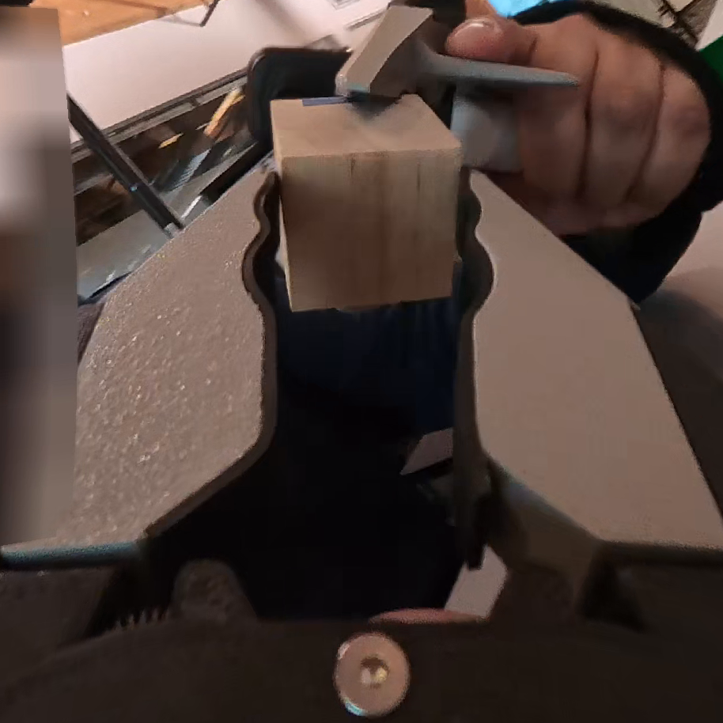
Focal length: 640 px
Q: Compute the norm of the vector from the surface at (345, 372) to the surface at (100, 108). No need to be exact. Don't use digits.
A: Four hundred twenty-five centimetres
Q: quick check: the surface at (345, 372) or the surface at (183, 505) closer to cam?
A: The surface at (183, 505)
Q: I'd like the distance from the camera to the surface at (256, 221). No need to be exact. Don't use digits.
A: Eleven centimetres
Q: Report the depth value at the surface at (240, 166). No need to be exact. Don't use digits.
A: Ninety-three centimetres
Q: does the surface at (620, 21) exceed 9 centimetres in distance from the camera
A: Yes
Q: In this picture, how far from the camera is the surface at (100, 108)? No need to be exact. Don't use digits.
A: Three hundred ninety-four centimetres
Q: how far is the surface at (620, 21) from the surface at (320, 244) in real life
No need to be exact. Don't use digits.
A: Sixteen centimetres
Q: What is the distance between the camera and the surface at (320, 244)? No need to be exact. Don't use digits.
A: Fourteen centimetres
